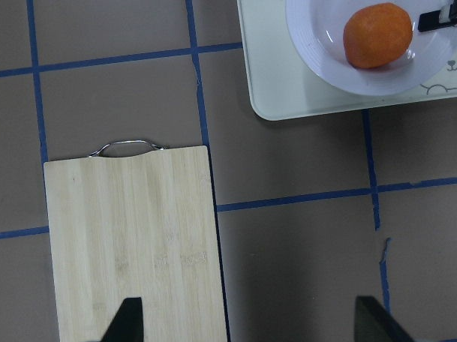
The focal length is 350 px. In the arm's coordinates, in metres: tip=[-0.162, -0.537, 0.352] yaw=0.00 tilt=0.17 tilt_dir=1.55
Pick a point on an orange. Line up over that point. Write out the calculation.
Orange: at (377, 31)
Going straight down, the gripper lands at: (228, 234)
Offset right in the image ≈ 0.172 m
Offset up in the image ≈ 0.240 m
Image right, in the arm's axes = (cos(yaw), sin(yaw)) = (cos(0.00), sin(0.00)) = (1.000, 0.000)
Image up, in the arm's axes = (-sin(yaw), cos(yaw)) = (0.000, 1.000)
Move = offset right * image right + offset up * image up = 0.172 * (1.000, 0.000) + 0.240 * (0.000, 1.000) = (0.172, 0.240) m
Goal = tip + move = (-0.162, -0.537) + (0.172, 0.240) = (0.010, -0.297) m
Distance to move = sqrt(0.172^2 + 0.240^2) = 0.295 m
Lined up to begin with (within 0.02 m)? 0.295 >= 0.02, so no
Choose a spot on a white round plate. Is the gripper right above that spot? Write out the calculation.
White round plate: at (316, 22)
Going straight down, the gripper lands at: (228, 234)
Offset right in the image ≈ 0.120 m
Offset up in the image ≈ 0.286 m
Image right, in the arm's axes = (cos(yaw), sin(yaw)) = (cos(0.00), sin(0.00)) = (1.000, 0.000)
Image up, in the arm's axes = (-sin(yaw), cos(yaw)) = (0.000, 1.000)
Move = offset right * image right + offset up * image up = 0.120 * (1.000, 0.000) + 0.286 * (0.000, 1.000) = (0.120, 0.286) m
Goal = tip + move = (-0.162, -0.537) + (0.120, 0.286) = (-0.042, -0.251) m
Distance to move = sqrt(0.120^2 + 0.286^2) = 0.310 m
Lined up (within 0.02 m)? 0.310 >= 0.02, so no
